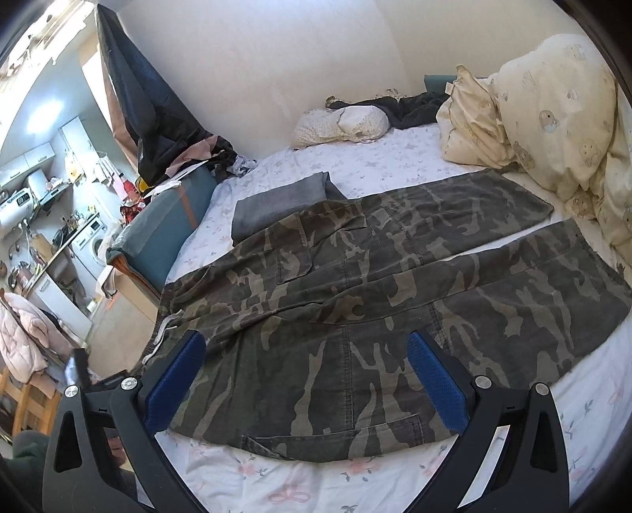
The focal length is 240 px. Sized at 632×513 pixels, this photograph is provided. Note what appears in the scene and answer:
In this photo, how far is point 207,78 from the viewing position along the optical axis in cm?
115.8

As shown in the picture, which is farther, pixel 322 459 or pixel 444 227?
pixel 444 227

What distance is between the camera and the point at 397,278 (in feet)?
1.18

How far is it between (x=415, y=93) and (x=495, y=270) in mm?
1684

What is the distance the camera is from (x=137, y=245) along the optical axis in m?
0.53

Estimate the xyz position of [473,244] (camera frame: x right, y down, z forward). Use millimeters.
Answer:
(293, -32, 353)

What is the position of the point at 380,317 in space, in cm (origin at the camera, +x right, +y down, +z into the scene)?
(10.8, 8.1, 33.9)

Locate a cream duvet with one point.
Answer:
(553, 110)

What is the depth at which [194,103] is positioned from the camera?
124.2 centimetres

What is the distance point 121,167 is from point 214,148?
7.865 ft

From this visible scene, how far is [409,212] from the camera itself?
1.561 ft

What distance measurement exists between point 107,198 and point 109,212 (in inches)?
7.73

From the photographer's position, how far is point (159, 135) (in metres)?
1.02

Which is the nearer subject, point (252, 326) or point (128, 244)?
point (252, 326)

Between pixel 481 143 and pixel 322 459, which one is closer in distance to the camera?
pixel 322 459

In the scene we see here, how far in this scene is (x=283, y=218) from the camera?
57.4cm

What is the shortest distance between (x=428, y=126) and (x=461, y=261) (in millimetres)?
897

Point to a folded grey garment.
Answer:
[277, 201]

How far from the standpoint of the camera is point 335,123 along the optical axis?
110.1 cm
